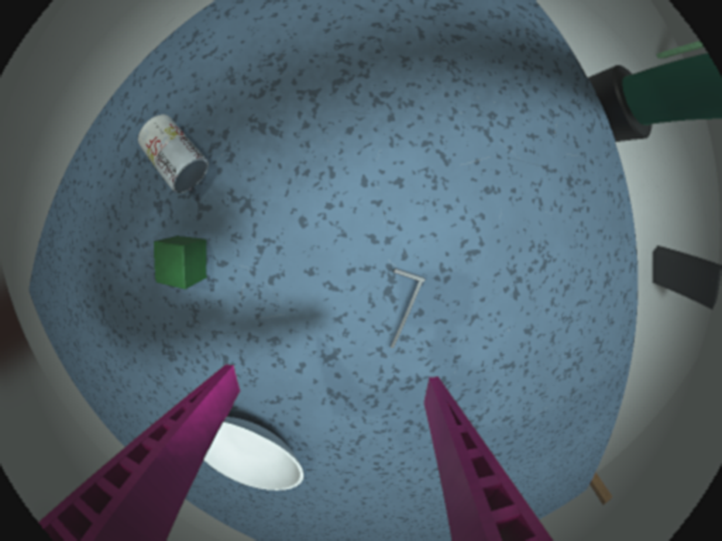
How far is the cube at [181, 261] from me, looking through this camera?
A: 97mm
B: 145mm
B: 145mm

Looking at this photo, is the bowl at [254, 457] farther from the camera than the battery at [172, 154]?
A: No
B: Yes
B: Yes

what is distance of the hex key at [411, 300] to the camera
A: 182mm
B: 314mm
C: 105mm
A: 182mm

